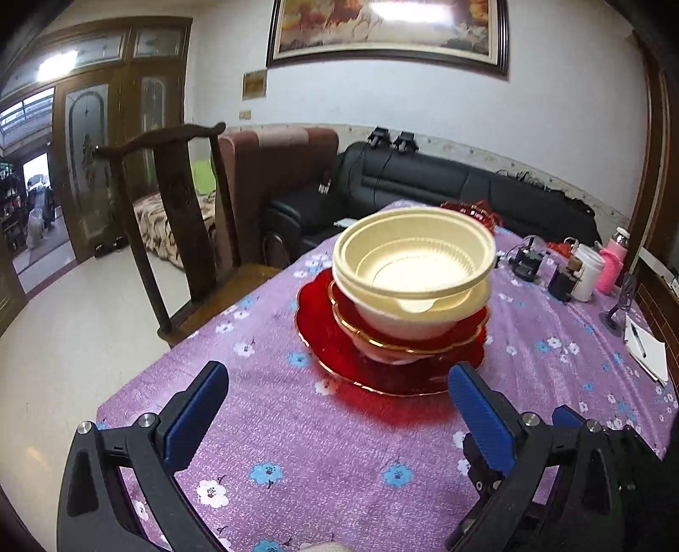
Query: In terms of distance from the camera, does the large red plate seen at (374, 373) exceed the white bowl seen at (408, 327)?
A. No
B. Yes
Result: B
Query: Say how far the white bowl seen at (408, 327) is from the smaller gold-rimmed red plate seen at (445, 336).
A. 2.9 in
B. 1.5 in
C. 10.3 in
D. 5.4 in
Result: B
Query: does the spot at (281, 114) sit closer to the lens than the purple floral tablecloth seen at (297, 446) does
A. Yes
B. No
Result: B
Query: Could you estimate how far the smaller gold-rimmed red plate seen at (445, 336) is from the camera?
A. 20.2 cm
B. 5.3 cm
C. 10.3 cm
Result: A
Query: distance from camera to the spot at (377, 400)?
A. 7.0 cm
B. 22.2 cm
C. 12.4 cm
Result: B
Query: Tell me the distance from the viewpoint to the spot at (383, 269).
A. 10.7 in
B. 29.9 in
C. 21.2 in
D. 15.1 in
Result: A
